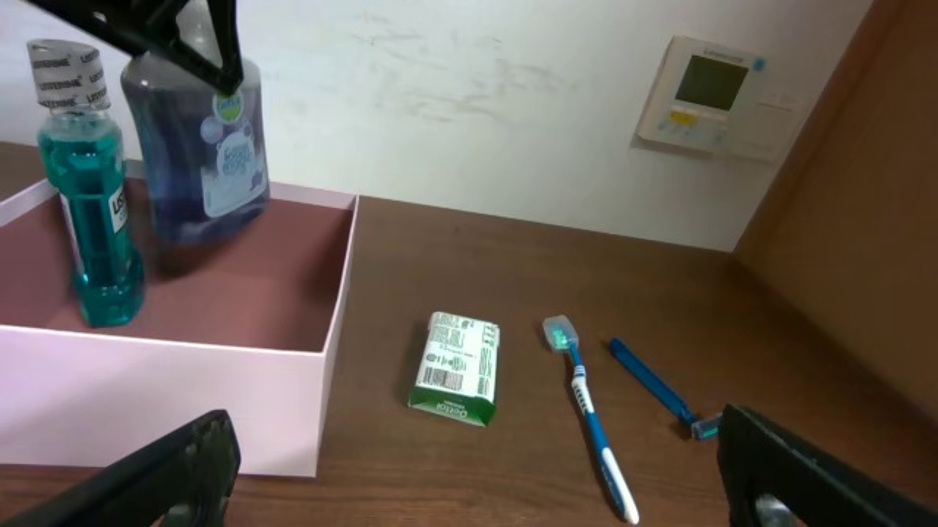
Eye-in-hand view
1. How far does the TCP still need to travel forward to reach the level of the teal bottle at (79,132)?
20.3 centimeters
2. What depth does the camera see the box at (85,410) at?
21.9 centimeters
3. Operator question: how far should I jog the arm left/right and up/down to center on the teal bottle at (79,132)?
22.2 centimeters to the left, 2.7 centimeters up
4. Side of the box at (85,410) with respect to the end effector: left or right?
left
